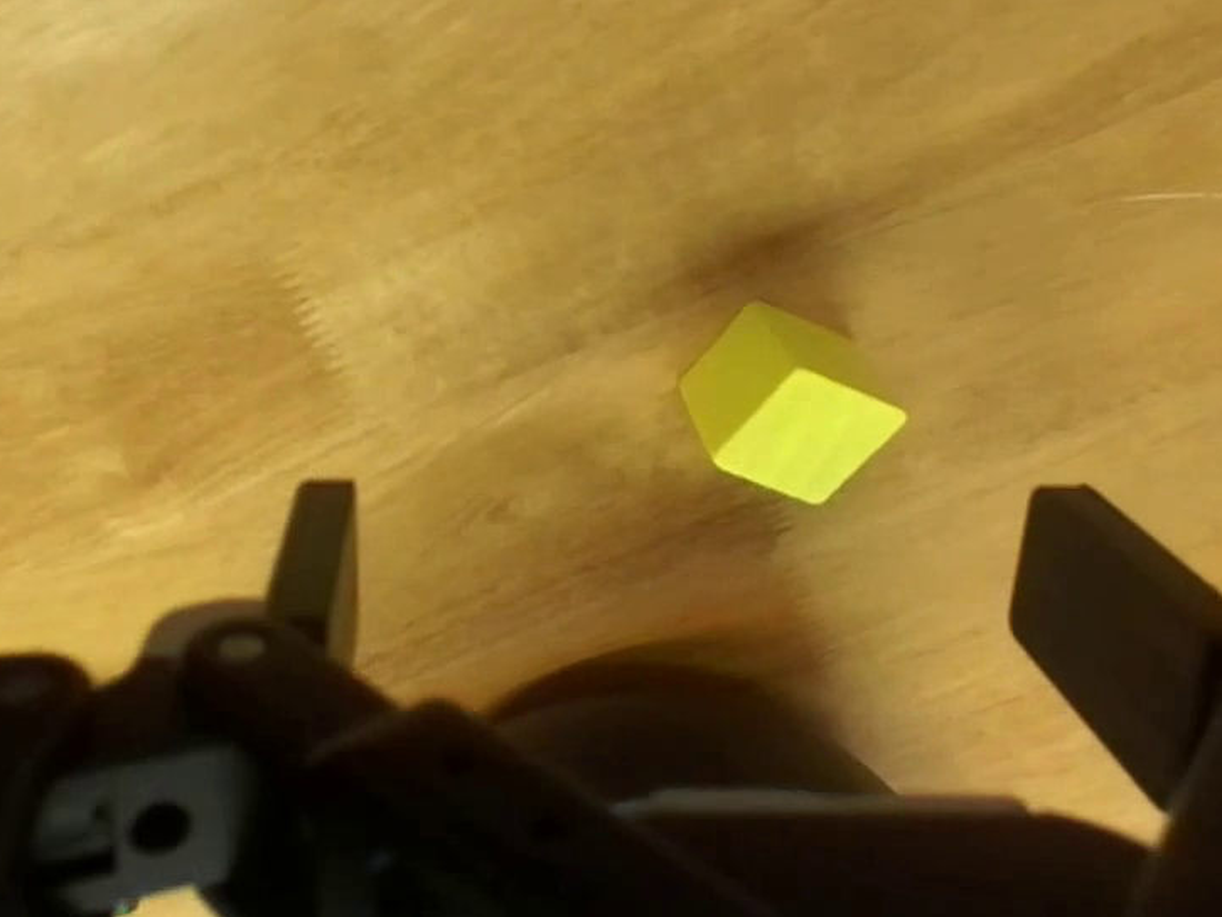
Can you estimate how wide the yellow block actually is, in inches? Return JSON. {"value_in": 1.7}
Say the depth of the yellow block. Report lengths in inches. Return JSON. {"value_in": 10.5}
